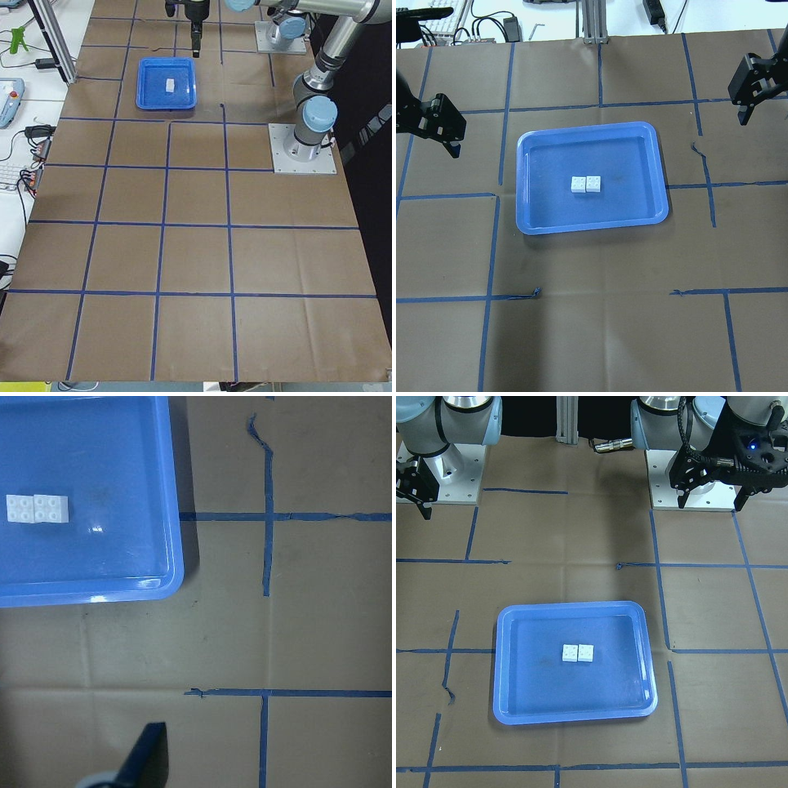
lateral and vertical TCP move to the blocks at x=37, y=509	Left by 27.1 cm and up by 12.4 cm.
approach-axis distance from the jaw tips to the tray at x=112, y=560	33.5 cm.
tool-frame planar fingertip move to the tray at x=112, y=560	Left by 19.3 cm and up by 6.1 cm.
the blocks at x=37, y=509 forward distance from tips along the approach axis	30.9 cm.
